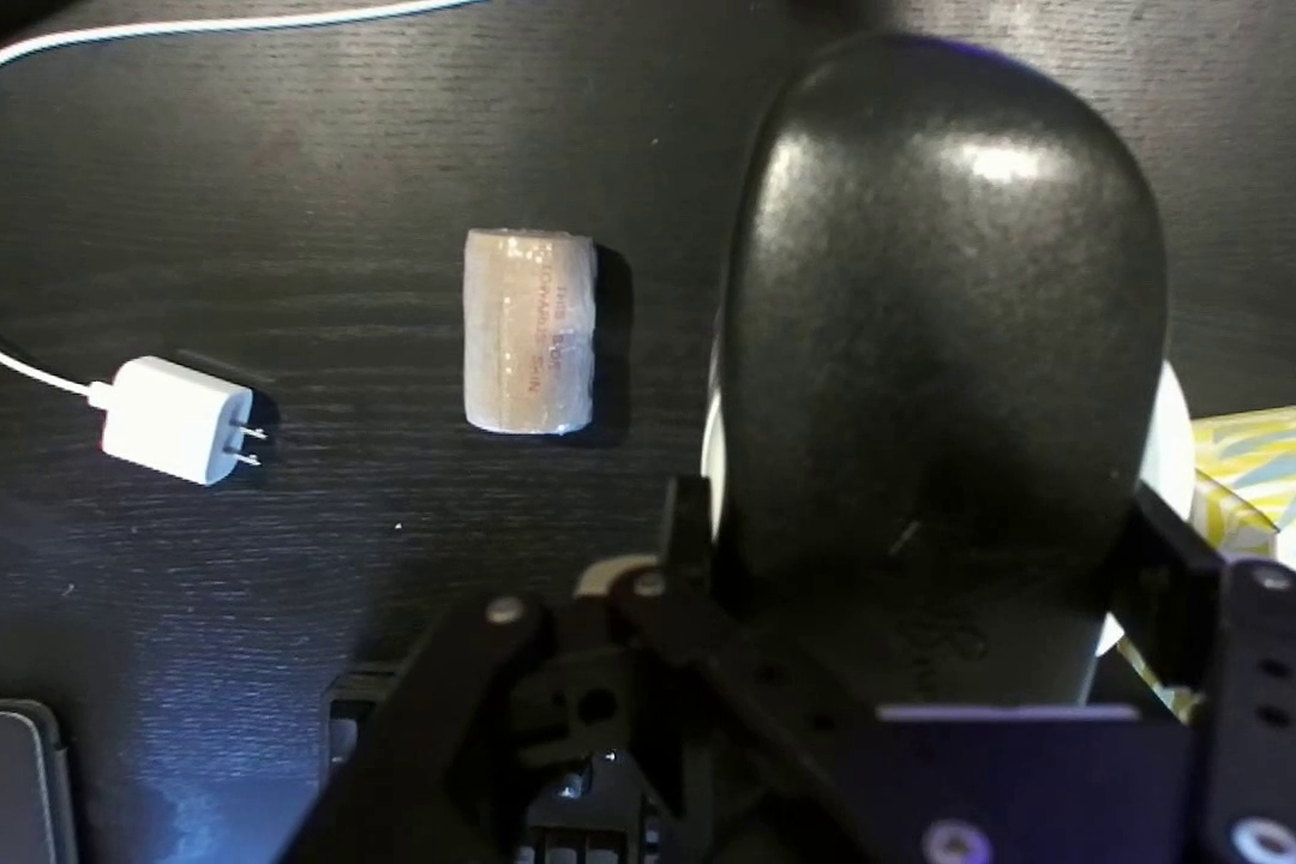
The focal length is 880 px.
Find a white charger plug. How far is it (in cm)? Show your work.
Position in the image: (177, 412)
Edge pixels: (158, 471), (192, 370)
Size in the image = √((192 - 158)² + (471 - 370)²) = 107 px
Actual size ≈ 4.5 cm
Distance = focal length × actual size / size in the image = 880 × 4.5 / 107 = 37.0 cm
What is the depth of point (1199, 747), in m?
0.09
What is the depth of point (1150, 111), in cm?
37.1
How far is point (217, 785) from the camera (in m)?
0.44
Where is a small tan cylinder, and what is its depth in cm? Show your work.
Position in the image: (528, 268)
Edge pixels: (526, 434), (530, 232)
Size in the image = √((530 - 526)² + (434 - 232)²) = 202 px
Actual size ≈ 7.9 cm
Distance = focal length × actual size / size in the image = 880 × 7.9 / 202 = 34.4 cm
